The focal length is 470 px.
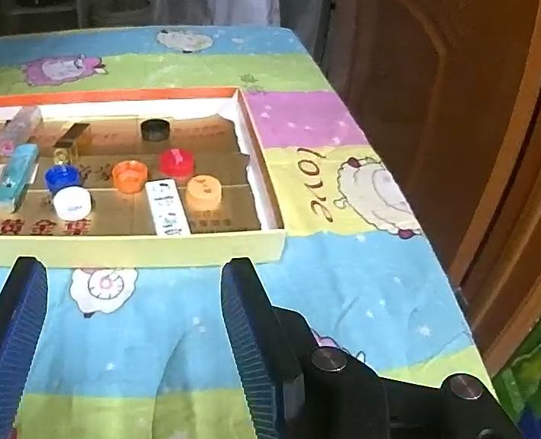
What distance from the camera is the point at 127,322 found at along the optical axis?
29.9 cm

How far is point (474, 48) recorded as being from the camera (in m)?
0.664

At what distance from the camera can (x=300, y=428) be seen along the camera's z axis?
0.252ft

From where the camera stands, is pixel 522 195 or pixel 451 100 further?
pixel 451 100

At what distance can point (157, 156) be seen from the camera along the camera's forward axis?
43.3 cm

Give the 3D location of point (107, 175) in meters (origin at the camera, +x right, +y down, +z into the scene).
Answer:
(-0.145, -0.038, 0.404)

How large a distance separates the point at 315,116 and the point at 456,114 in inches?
13.45

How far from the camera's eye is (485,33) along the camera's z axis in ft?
2.070

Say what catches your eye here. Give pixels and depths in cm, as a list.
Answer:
- shallow cardboard tray (267,203): 39.3 cm

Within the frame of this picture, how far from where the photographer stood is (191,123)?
0.491 metres

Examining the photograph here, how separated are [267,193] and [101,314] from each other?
0.168 m

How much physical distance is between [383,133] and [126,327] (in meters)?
0.883

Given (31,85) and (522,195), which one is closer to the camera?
(31,85)

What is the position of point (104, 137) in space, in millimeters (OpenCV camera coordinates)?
(-168, -83, 455)

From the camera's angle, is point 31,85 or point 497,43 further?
point 497,43

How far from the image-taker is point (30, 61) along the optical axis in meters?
0.598

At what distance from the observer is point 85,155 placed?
1.401 feet

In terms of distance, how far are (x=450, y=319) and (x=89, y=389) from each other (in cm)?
25.6
